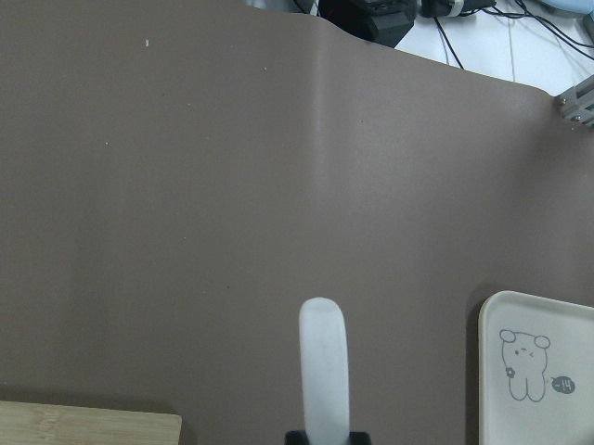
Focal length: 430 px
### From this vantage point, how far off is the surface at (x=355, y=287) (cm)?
38.5 centimeters.

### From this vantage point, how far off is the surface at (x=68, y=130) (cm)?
35.0 centimeters.

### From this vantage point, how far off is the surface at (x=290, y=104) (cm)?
41.7 centimeters.

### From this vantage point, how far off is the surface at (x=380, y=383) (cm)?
36.8 centimeters.

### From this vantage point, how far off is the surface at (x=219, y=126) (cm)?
38.9 centimeters.

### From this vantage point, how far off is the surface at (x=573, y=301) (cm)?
45.2 centimeters.

